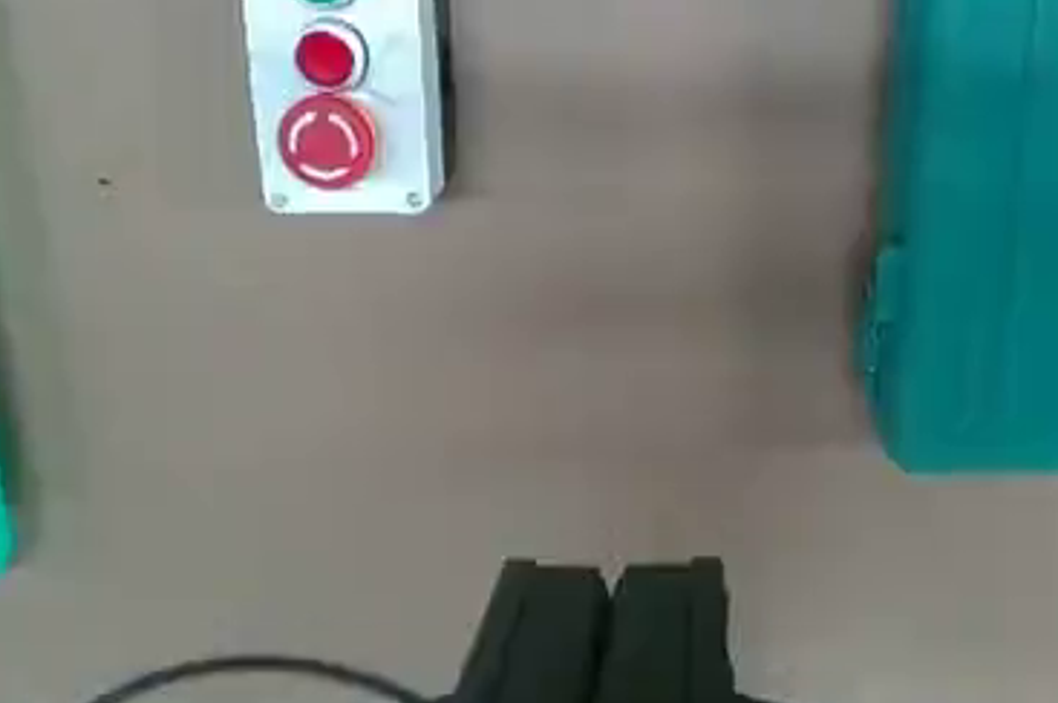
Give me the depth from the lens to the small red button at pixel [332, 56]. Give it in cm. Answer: about 44.0 centimeters
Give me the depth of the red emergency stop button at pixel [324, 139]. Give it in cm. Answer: about 44.2 centimeters
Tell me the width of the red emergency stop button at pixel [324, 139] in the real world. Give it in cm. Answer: about 3.9 centimeters
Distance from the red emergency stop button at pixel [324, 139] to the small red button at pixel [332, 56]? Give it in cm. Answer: about 3.3 centimeters
